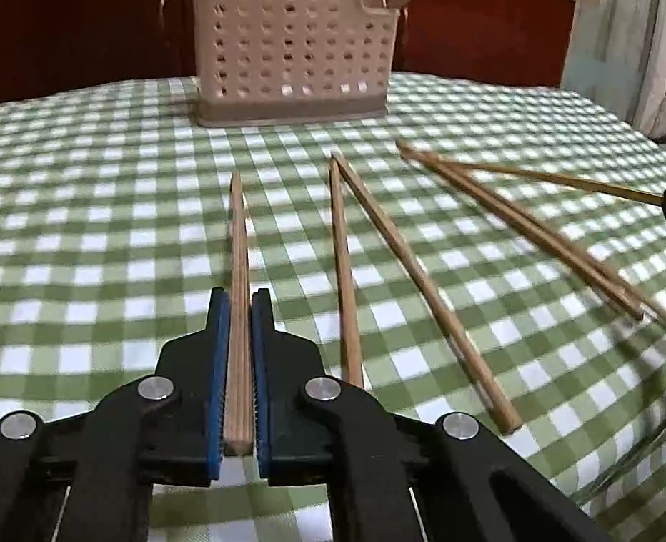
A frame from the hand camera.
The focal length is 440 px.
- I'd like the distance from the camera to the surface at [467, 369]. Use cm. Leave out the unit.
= 19.2
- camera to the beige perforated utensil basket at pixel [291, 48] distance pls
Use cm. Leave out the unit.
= 32.5
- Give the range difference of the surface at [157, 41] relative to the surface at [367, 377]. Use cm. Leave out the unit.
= 50.1
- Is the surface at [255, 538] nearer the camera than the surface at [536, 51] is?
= Yes
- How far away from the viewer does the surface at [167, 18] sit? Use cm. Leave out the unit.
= 65.7
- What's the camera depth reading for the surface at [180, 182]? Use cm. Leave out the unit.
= 28.1
